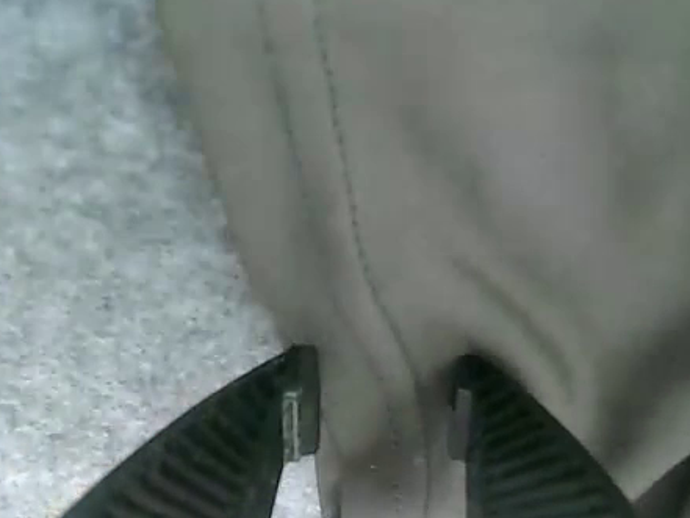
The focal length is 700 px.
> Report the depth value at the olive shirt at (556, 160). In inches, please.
~3.7 inches
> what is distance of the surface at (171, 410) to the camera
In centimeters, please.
~13.8 centimeters
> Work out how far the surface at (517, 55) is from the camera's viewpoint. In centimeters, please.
~8.6 centimeters
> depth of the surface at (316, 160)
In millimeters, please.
~97 millimeters
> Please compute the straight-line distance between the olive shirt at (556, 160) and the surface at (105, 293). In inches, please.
~3.0 inches
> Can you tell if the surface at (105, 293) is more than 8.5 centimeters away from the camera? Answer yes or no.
yes
